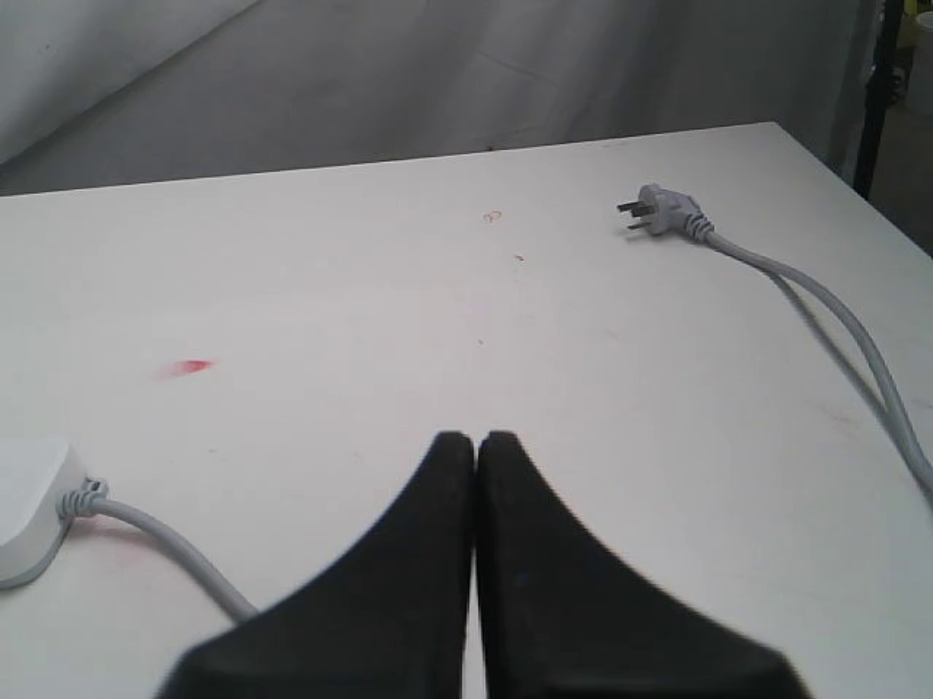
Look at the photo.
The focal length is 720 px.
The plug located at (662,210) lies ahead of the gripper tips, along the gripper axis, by 39.7 cm.
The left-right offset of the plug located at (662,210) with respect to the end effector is 14.1 cm right.
